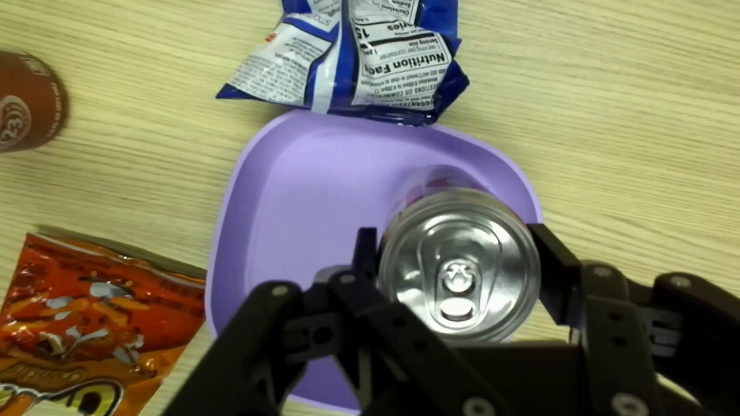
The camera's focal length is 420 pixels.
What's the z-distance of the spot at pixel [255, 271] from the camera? approximately 270 mm
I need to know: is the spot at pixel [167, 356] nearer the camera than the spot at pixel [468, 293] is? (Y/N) N
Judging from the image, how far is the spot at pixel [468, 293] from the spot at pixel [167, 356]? approximately 188 mm
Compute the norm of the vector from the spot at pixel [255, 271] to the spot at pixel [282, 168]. approximately 70 mm
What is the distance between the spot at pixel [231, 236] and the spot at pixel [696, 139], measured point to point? approximately 294 mm
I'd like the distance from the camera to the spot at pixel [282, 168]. approximately 255 mm
